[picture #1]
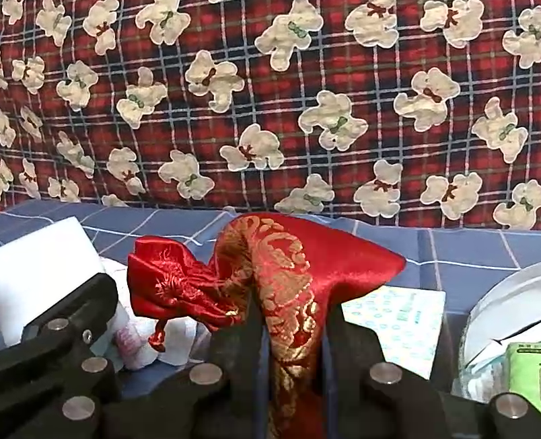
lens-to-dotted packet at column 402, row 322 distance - 21.1 cm.
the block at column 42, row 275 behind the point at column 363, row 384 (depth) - 7.6 cm.
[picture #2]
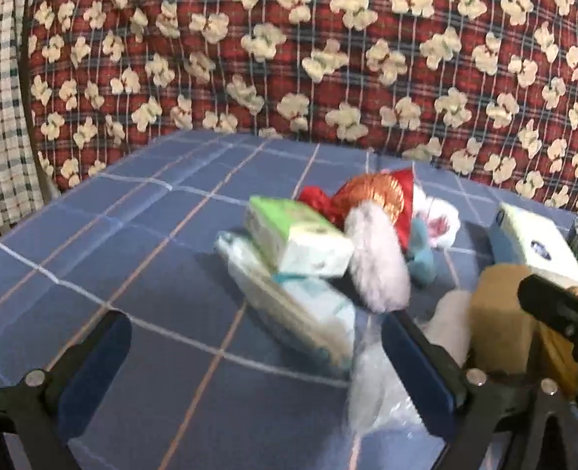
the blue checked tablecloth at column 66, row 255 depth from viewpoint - 21.5 cm.
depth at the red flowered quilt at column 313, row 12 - 39.3 cm.
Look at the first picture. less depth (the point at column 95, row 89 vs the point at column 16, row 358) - The point at column 16, row 358.
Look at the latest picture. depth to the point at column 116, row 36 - 48.4 cm.
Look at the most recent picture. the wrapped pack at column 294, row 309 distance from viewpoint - 15.7 cm.
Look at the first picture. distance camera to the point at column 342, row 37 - 41.4 cm.
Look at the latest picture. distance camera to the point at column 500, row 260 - 27.0 cm.
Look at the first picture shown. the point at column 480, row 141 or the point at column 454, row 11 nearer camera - The point at column 454, row 11.
